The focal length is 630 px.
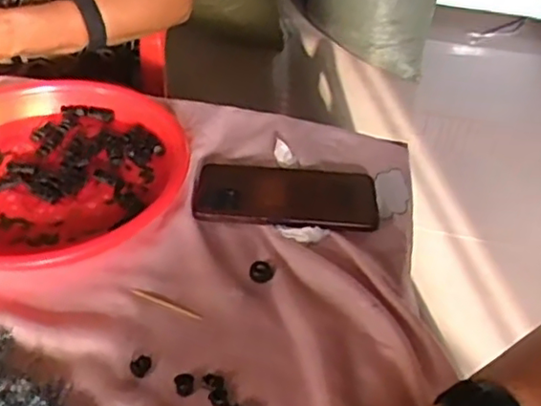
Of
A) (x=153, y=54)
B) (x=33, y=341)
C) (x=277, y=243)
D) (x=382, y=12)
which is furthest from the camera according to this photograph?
(x=382, y=12)

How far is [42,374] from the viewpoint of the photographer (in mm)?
439

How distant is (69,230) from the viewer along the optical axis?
542mm

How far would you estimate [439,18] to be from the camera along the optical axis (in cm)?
186.6

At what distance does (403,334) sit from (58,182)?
0.329 m

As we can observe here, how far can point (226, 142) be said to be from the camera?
0.643 metres

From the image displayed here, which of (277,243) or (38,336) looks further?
(277,243)

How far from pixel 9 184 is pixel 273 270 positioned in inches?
10.08

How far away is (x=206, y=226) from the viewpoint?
0.547 meters

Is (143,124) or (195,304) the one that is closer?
(195,304)

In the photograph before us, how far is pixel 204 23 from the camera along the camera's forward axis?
1.788 meters

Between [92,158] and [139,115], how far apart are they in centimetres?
7.1

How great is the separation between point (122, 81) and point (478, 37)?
141.1 cm

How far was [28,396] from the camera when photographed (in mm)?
410

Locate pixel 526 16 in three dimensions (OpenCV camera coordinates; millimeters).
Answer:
(831, -606, 2025)

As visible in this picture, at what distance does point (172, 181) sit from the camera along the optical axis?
59.3 cm

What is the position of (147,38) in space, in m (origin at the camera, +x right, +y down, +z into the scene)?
(-0.166, -0.222, 0.855)

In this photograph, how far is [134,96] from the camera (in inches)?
25.81

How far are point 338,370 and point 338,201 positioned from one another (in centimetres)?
17.4

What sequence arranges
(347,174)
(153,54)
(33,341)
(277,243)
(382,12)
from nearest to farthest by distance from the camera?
(33,341) → (277,243) → (347,174) → (153,54) → (382,12)

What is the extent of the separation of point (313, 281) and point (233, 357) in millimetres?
95

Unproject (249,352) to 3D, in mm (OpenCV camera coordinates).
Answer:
(-15, 109, 462)

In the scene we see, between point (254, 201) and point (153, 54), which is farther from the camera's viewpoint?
point (153, 54)
